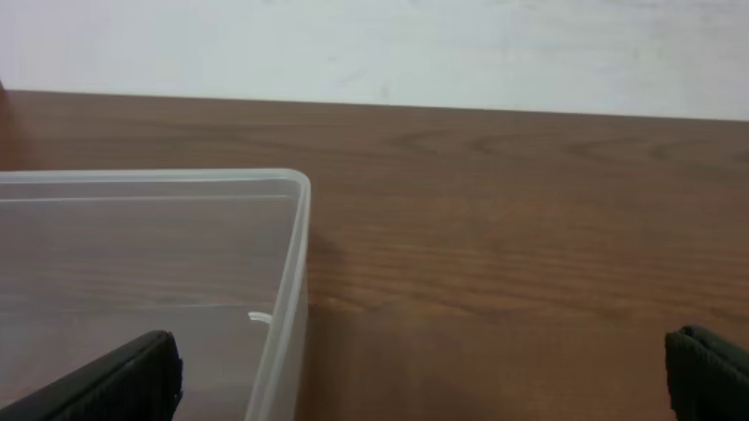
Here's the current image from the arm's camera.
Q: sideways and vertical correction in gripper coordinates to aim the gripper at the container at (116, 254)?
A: Left: 24 cm / down: 13 cm.
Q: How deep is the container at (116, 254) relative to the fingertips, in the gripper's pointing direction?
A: Approx. 22 cm.
